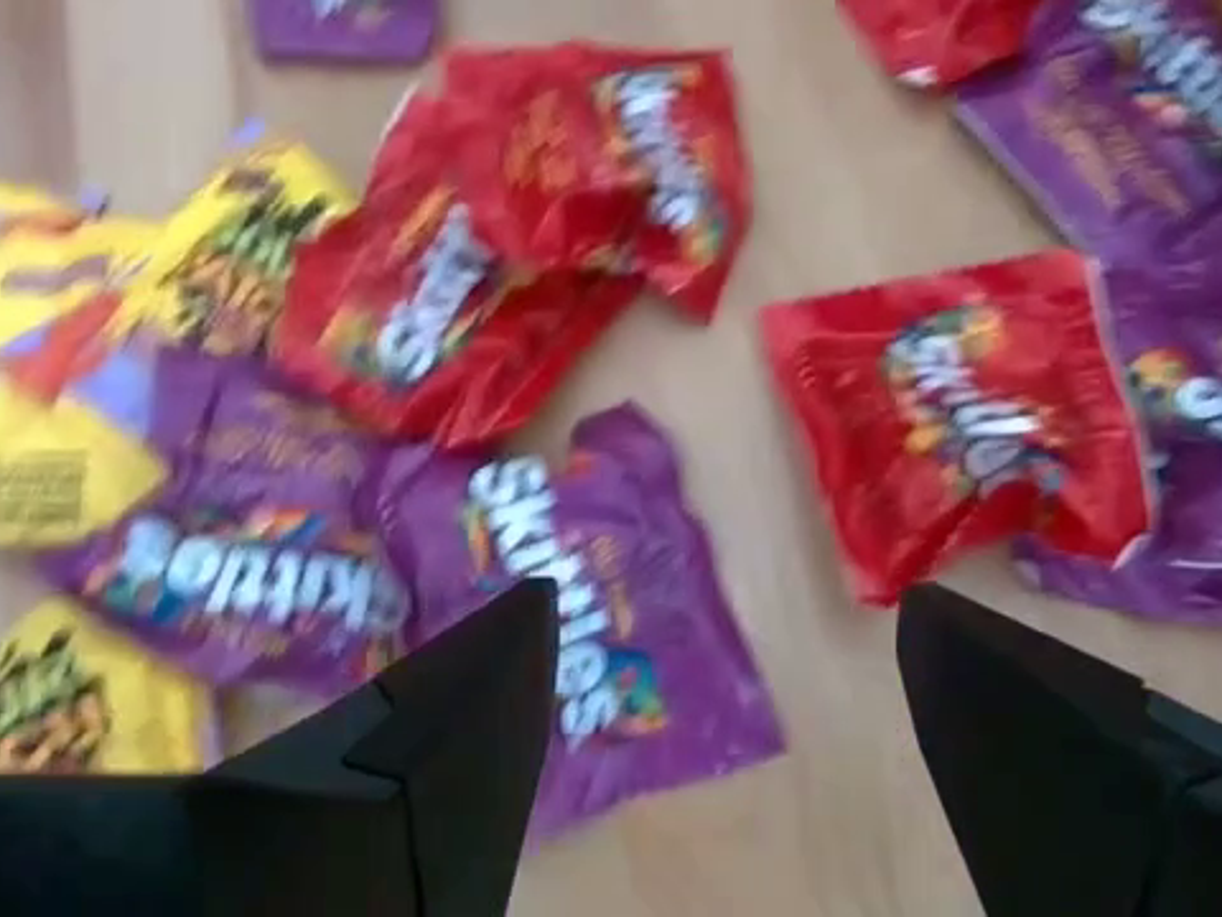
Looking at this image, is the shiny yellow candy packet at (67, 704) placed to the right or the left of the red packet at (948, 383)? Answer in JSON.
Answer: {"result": "left"}
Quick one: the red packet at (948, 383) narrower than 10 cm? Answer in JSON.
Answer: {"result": true}
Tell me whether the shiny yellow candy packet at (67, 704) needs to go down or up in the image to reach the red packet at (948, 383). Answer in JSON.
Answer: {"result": "up"}
